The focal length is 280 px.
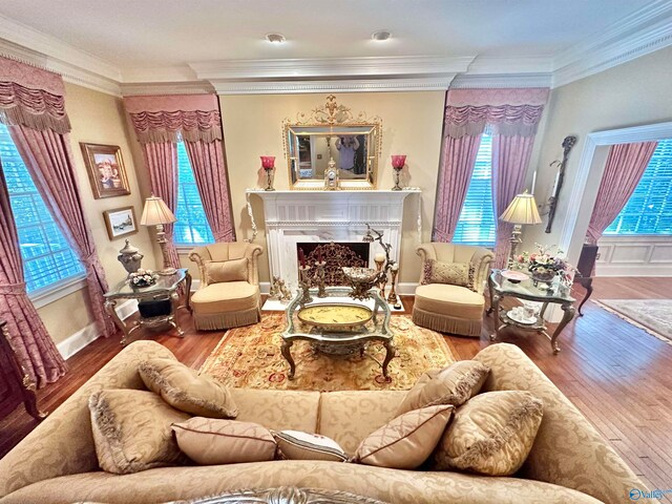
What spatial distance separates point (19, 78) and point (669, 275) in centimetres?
884

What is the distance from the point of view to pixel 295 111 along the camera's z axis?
349 centimetres

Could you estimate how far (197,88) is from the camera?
3.51m

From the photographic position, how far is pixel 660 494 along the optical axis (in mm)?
1584

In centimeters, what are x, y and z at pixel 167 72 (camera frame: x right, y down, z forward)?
(-204, -217, 336)

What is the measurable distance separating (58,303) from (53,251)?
528mm

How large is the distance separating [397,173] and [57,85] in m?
3.63

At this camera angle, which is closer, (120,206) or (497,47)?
(497,47)

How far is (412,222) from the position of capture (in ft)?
12.7

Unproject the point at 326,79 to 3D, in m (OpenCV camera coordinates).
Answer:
(-0.12, -2.08, 3.33)

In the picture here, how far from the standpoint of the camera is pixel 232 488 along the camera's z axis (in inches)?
35.7

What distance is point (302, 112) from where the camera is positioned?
3.50 meters

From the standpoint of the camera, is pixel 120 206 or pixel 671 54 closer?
pixel 671 54

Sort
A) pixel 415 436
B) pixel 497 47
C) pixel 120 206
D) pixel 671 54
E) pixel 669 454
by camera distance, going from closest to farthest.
pixel 415 436, pixel 669 454, pixel 671 54, pixel 497 47, pixel 120 206

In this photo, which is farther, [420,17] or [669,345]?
[669,345]

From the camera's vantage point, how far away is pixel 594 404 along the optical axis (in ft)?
7.22

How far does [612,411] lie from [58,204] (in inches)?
202

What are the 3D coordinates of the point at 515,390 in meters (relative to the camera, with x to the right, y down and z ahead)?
(0.87, 0.67, 1.34)

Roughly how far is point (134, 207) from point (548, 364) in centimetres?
519

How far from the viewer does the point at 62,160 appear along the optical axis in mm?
2682

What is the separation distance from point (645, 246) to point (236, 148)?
6.66m

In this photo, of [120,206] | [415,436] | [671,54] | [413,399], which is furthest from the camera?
[120,206]

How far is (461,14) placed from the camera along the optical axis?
220 cm
